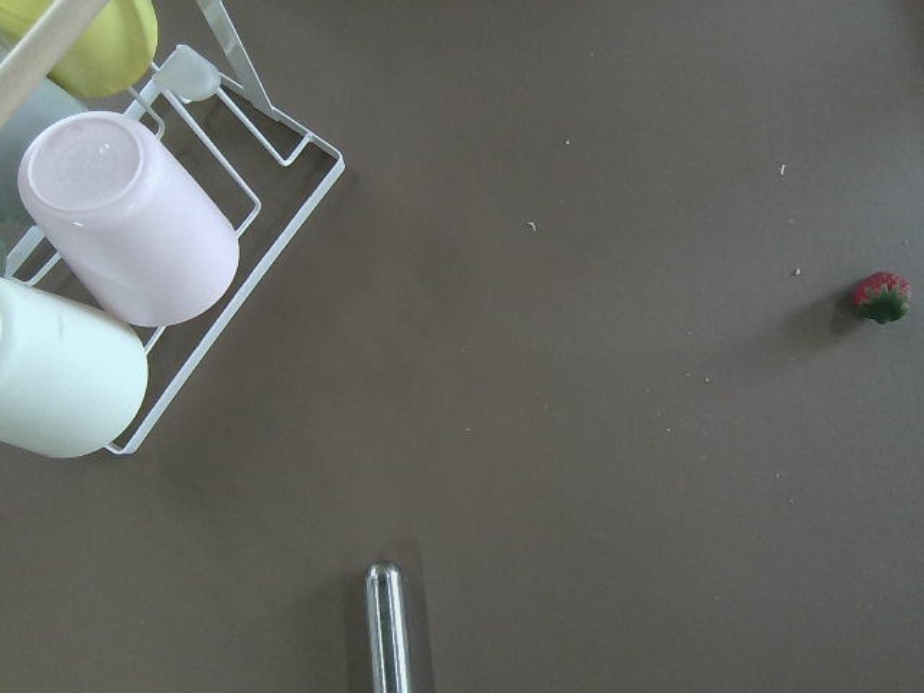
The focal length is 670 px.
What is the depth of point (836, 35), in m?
0.469
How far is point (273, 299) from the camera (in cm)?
42.2
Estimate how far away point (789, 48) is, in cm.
46.6
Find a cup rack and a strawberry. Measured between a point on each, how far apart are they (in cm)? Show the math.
Cup rack: at (244, 289), depth ≈ 41.8 cm
Strawberry: at (881, 296), depth ≈ 41.5 cm
Gap in the image plane ≈ 39.5 cm
Depth gap = 41.8 − 41.5 = 0.3 cm
Straight-line distance = √(gap in the image plane² + depth gap²) = √(39.5² + 0.3²) = 39.5 cm
